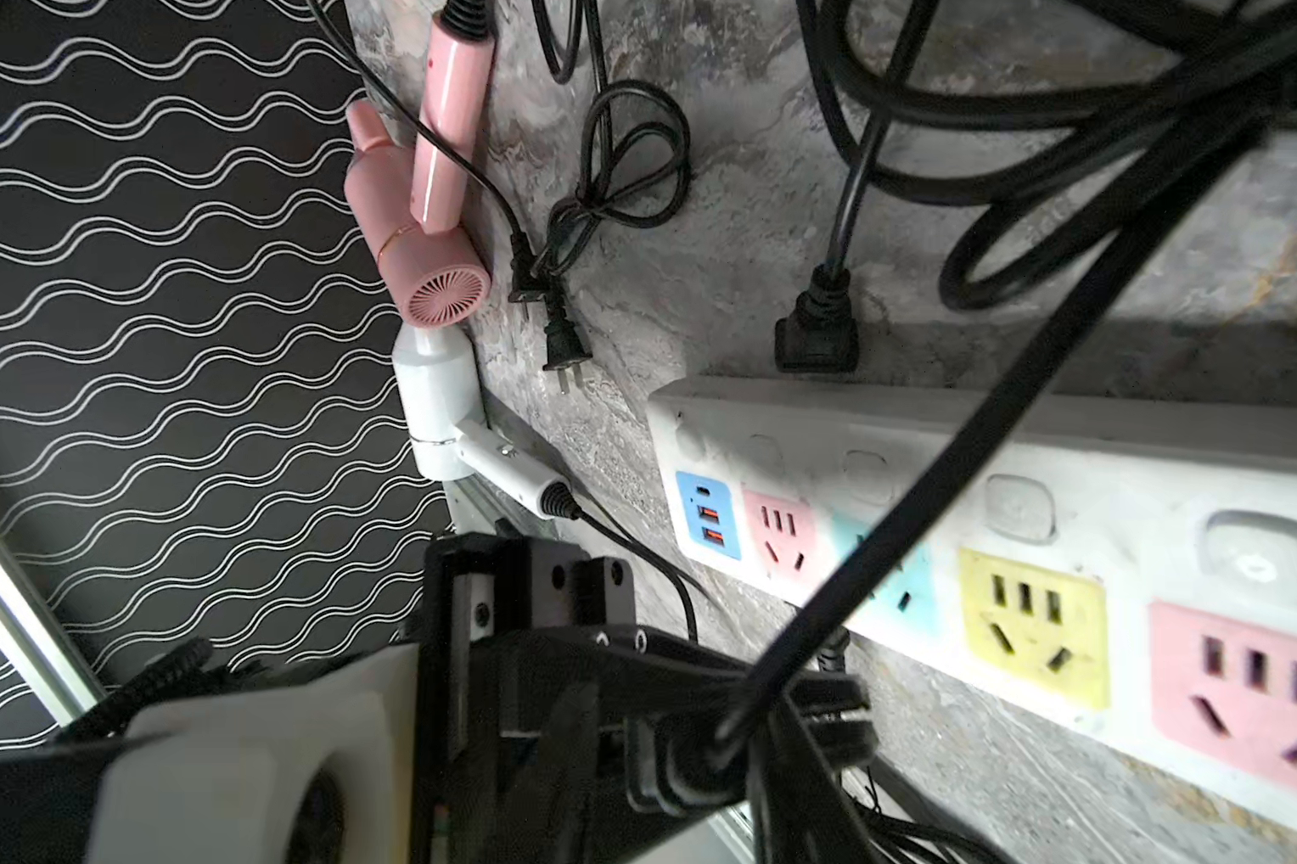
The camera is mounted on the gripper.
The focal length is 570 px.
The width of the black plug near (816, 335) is 27mm.
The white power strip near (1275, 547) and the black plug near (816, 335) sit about 118mm from each other.
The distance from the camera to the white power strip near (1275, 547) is 104mm.
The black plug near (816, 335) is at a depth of 194mm.
